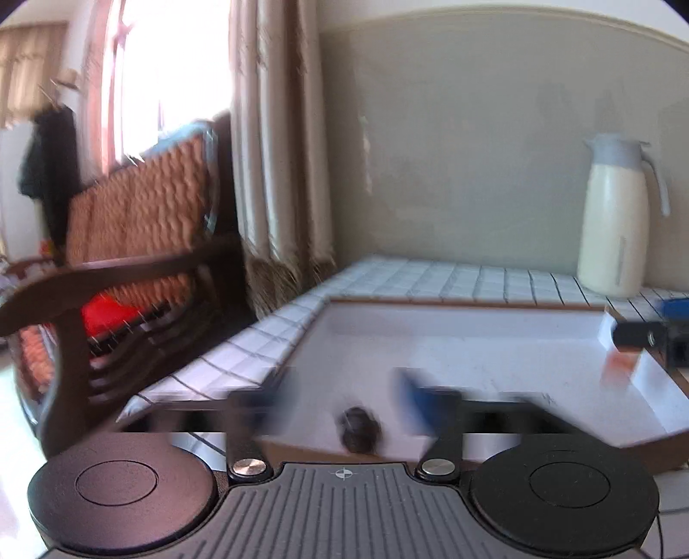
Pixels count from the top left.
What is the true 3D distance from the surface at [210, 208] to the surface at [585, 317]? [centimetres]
77.3
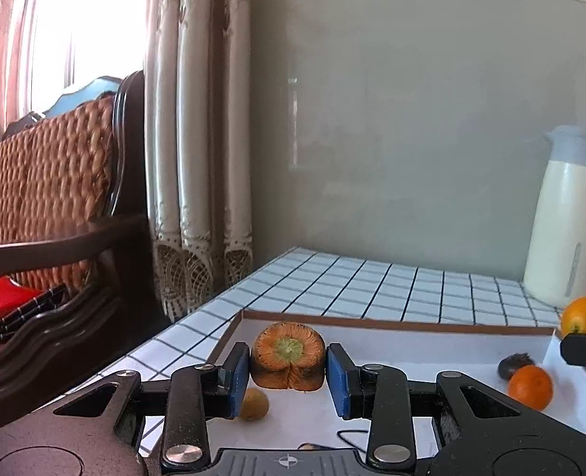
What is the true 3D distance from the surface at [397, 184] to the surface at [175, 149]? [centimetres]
40.8
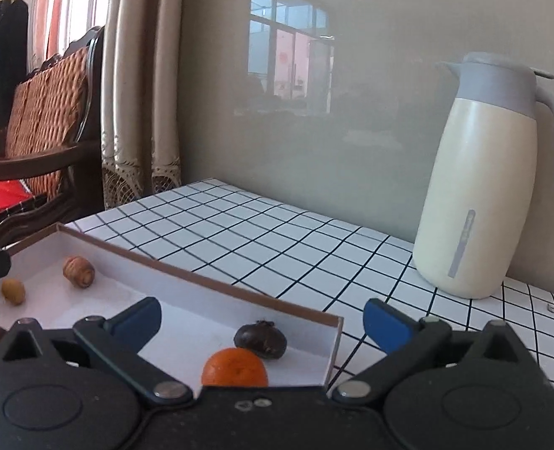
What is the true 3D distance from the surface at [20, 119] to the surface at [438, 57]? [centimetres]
189.4
